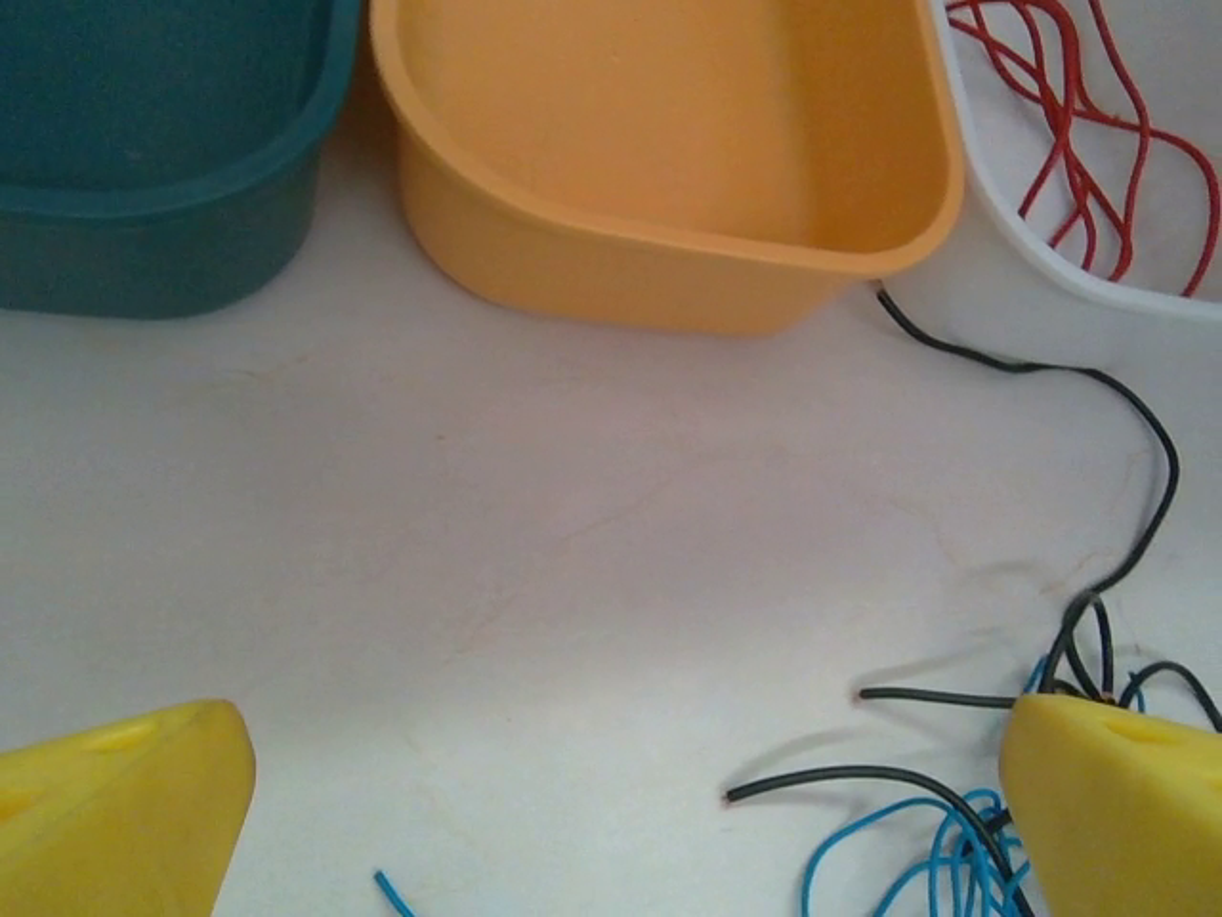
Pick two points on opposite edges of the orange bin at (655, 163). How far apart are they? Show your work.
Physical size ≈ 15.5 cm
Edges: (401, 167), (963, 167)
Apparent size = 963 - 401 = 562 px
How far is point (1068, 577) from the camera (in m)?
0.26
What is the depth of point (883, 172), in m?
0.24
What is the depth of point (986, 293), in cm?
23.9
